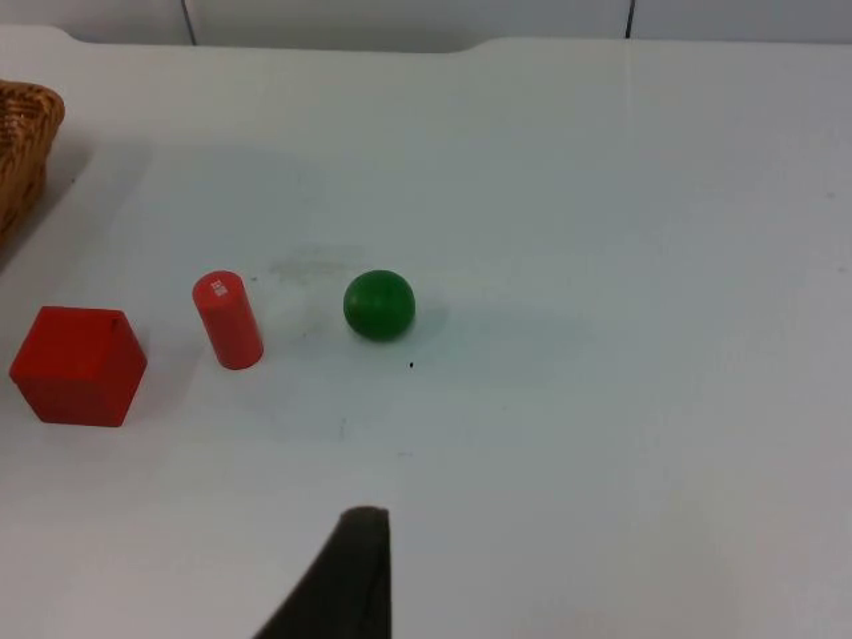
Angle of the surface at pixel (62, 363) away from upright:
83°
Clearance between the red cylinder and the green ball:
2.1in
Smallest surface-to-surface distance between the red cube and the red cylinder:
1.7in
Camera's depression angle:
48°
